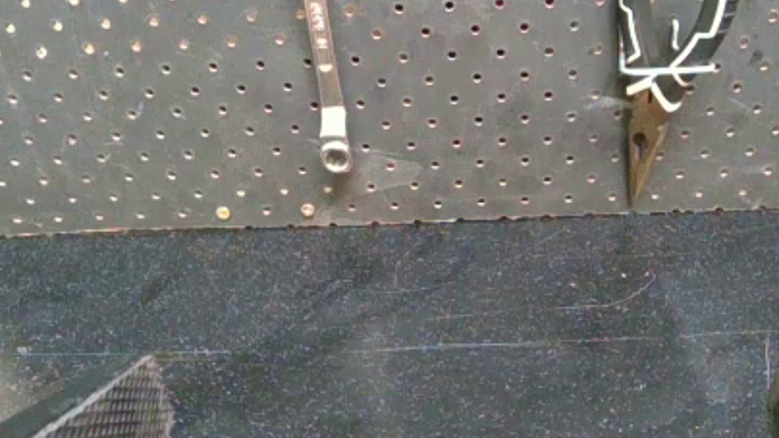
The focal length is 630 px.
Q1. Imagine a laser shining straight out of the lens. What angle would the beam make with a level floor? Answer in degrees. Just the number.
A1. 36

